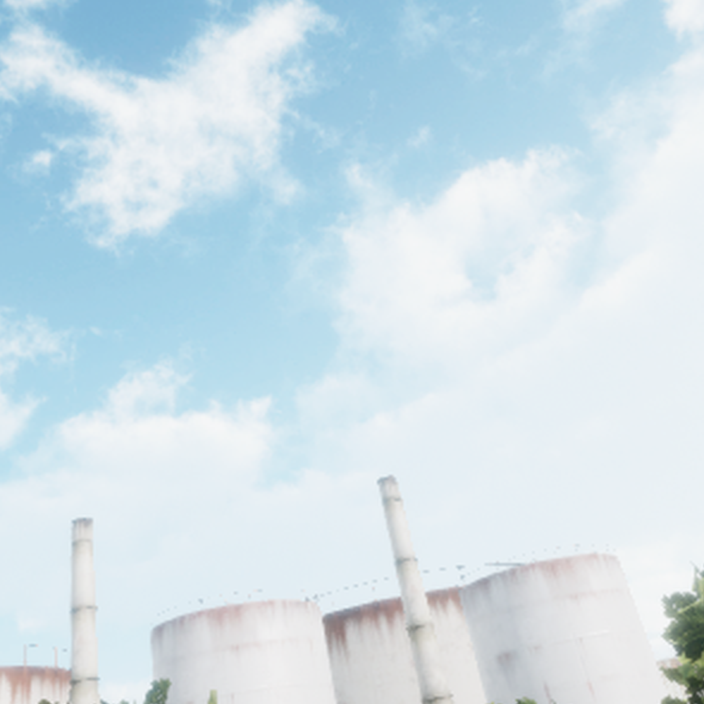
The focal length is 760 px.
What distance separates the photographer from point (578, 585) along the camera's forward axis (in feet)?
193

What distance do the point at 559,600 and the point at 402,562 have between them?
463 inches

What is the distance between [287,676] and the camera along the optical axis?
52981 millimetres

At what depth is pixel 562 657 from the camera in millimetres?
56489

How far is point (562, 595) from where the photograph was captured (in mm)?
58346

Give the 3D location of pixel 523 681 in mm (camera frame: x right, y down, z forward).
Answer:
(12053, 23695, 57110)

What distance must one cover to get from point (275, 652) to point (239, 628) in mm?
2951

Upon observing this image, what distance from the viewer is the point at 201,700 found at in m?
51.5

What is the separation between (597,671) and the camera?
55.9 meters

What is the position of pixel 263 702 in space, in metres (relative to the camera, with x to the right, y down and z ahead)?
(-6.16, 23.32, 51.40)

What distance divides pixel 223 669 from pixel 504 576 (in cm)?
2232

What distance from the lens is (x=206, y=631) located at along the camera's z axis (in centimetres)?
5335

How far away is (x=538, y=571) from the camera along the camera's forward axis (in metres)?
59.3

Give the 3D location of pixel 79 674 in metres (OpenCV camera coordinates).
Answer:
(-18.90, 22.05, 51.83)

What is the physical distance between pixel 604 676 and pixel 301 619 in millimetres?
21560

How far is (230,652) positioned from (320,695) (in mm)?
7301

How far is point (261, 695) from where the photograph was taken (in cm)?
5156
